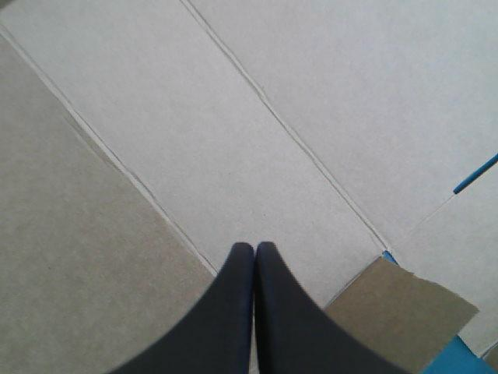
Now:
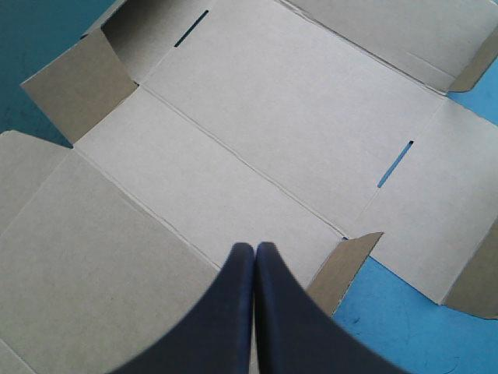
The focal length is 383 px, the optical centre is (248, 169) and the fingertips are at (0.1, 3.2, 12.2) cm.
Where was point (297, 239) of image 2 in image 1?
[323, 242]
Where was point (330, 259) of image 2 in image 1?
[359, 278]
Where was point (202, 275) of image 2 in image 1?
[182, 267]
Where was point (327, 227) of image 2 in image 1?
[367, 233]
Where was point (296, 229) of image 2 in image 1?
[324, 227]
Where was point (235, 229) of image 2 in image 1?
[239, 211]
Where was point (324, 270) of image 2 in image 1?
[350, 292]
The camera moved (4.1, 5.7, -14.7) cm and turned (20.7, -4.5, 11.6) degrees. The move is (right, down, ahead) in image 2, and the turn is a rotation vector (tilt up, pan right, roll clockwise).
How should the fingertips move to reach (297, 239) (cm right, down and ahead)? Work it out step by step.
Same point in image 1: (323, 242)
Lens distortion: small
With the camera's turn undone = (323, 242) rotated by (-20.7, 4.5, -11.6) degrees = (399, 382)
Disparity in y = 382 - 239 = 143 px
Pixels from centre = 382 - 169 = 213 px
Depth = (focal length * move down - pixels from centre * move ahead) / disparity = (383 * 5.7 - 213 * (-14.7)) / 143 = (2183.1 - (-3131.1)) / 143 = 5314.2 / 143 = 37.2 cm
Right of the camera = (x - centre x) * depth / focal length = (297 - 248) * 37.2 / 383 = 4.8 cm
Down from the camera = (y - centre y) * depth / focal length = (239 - 169) * 37.2 / 383 = 6.8 cm
Offset = (right, down, depth) - fingertips = (4.8, 6.8, 37.2) - (0.1, 3.2, 12.2) = (4.7, 3.6, 25.0) cm
Would closing now pinch that exact spot? no
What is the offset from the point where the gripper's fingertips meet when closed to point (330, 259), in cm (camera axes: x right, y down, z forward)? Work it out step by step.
Same point in image 1: (359, 278)
Lens distortion: small
With the camera's turn undone = (359, 278) rotated by (-20.7, 4.5, -11.6) degrees = (457, 423)
Disparity in y = 423 - 259 = 164 px
Pixels from centre = 423 - 169 = 254 px
Depth = (focal length * move down - pixels from centre * move ahead) / disparity = (383 * 5.7 - 254 * (-14.7)) / 164 = (2183.1 - (-3733.8)) / 164 = 5916.9 / 164 = 36.1 cm
Right of the camera = (x - centre x) * depth / focal length = (330 - 248) * 36.1 / 383 = 7.7 cm
Down from the camera = (y - centre y) * depth / focal length = (259 - 169) * 36.1 / 383 = 8.5 cm
Offset = (right, down, depth) - fingertips = (7.7, 8.5, 36.1) - (0.1, 3.2, 12.2) = (7.6, 5.3, 23.9) cm
Would closing now pinch that exact spot? no
